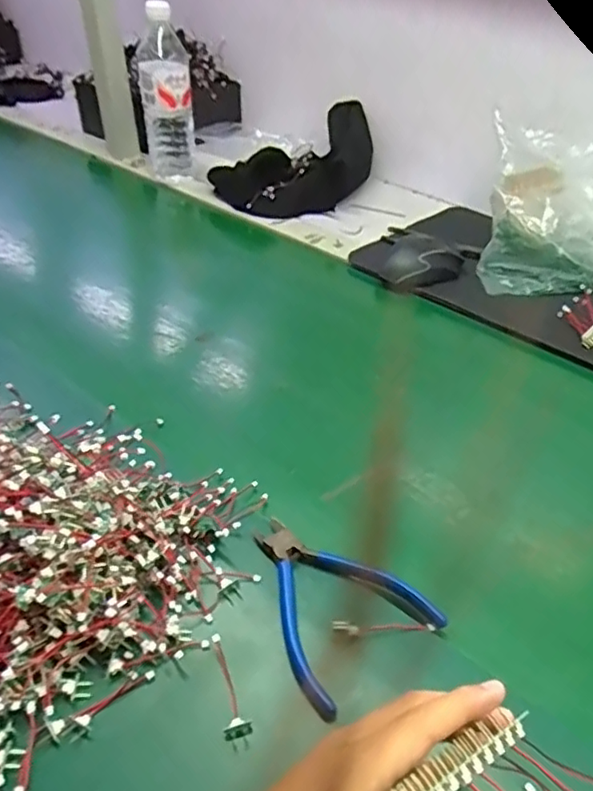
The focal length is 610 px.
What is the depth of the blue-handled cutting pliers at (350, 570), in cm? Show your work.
Edges: (272, 521), (331, 722)
True size across the view ≈ 13.9 cm
Size in pixels = √((331 - 272)² + (722 - 521)²) = 209 px
Distance from the camera = focal length · true size / size in pixels = 610 · 13.9 / 209 = 40.6 cm
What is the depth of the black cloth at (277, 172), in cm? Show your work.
Edges: (216, 195), (366, 117)
True size across the view ≈ 26.8 cm
Size in pixels = √((366 - 216)² + (195 - 117)²) = 169 px
Distance from the camera = focal length · true size / size in pixels = 610 · 26.8 / 169 = 96.7 cm
